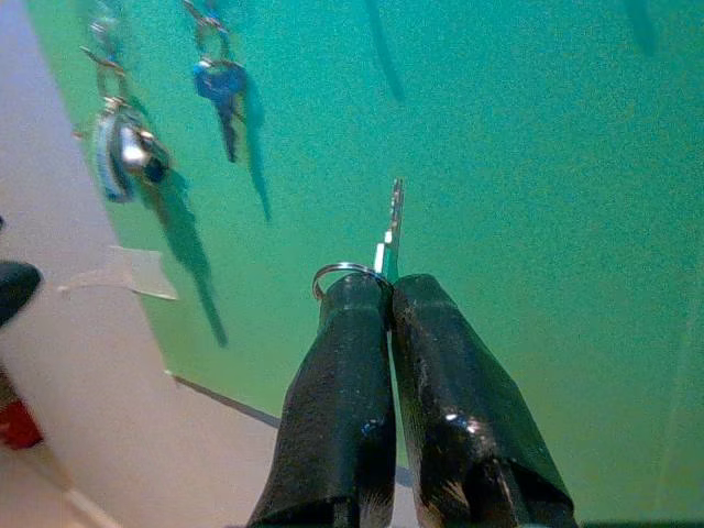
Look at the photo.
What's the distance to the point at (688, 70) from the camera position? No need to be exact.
5in from the camera.
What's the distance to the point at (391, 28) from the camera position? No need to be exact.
7in from the camera.
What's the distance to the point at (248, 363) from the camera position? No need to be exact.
13in from the camera.
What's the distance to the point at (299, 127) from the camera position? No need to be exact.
9in from the camera.
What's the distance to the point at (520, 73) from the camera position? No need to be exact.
6in from the camera.
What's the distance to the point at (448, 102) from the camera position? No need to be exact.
7in from the camera.
